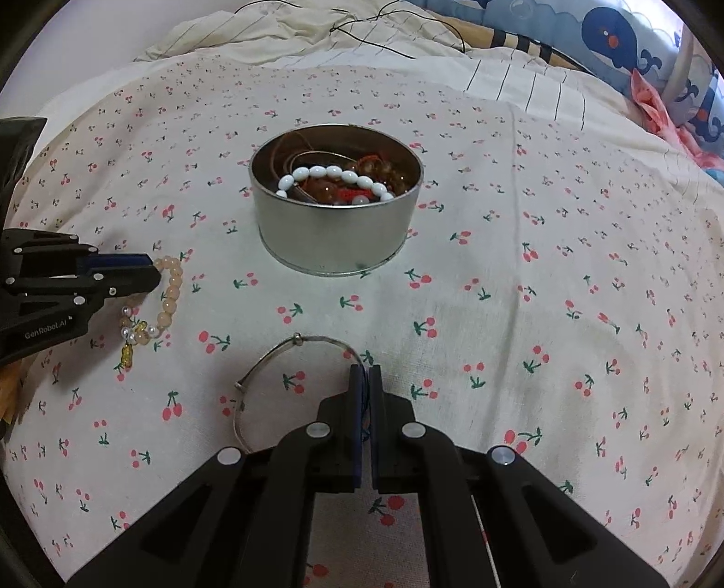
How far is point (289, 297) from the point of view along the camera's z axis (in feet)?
0.471

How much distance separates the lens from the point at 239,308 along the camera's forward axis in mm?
139

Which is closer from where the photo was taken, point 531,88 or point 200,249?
point 200,249

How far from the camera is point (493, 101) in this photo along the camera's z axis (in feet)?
1.041

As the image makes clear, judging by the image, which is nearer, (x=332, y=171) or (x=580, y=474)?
(x=580, y=474)

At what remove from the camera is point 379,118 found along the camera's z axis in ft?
0.871

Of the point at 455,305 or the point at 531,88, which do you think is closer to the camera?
the point at 455,305

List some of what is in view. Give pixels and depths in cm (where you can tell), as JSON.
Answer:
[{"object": "round metal tin", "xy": [332, 241], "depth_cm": 13.7}, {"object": "thin silver bangle", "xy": [319, 339]}, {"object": "whale-print pillow", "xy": [619, 47]}]

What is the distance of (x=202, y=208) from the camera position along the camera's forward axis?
0.181 m

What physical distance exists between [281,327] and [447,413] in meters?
0.087

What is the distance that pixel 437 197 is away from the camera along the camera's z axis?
19.2cm

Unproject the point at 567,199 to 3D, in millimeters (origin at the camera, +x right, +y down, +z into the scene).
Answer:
(183, -87, 194)

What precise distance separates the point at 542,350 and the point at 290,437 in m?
0.120

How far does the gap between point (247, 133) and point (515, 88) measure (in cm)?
46.0

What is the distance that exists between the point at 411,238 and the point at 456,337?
70mm

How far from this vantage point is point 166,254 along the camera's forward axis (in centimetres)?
16.2

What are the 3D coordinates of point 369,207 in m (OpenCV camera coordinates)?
(0.003, -0.039, 0.123)

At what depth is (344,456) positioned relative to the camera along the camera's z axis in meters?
0.068
